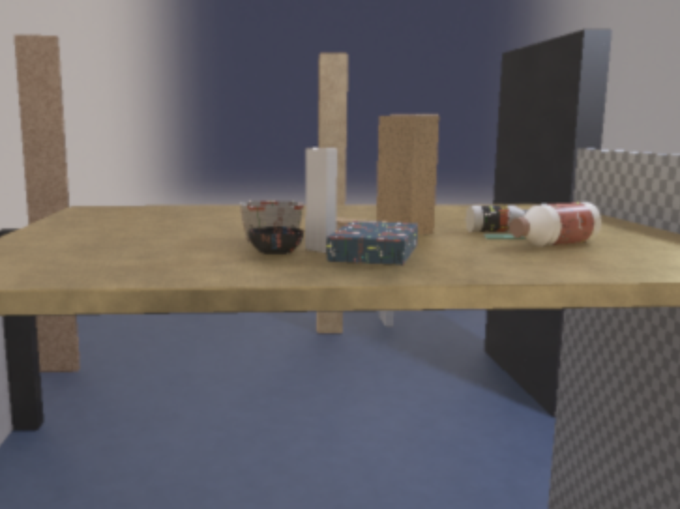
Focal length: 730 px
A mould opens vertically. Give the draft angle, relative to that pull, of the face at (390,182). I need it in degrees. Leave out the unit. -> 0
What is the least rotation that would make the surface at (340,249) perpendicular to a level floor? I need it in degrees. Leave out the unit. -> 0
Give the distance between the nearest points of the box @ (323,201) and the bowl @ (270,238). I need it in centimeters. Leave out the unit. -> 0.9
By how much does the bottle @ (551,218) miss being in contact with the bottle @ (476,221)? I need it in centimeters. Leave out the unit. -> 8.2
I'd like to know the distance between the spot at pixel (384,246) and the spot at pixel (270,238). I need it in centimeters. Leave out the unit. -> 16.2
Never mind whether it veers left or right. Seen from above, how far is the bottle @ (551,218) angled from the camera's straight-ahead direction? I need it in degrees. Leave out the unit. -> 60
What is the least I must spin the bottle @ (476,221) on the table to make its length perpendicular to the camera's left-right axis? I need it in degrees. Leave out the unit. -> 81
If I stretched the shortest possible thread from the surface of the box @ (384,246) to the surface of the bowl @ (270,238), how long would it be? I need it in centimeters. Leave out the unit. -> 4.7
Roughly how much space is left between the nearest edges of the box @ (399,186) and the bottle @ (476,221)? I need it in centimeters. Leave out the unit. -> 6.9
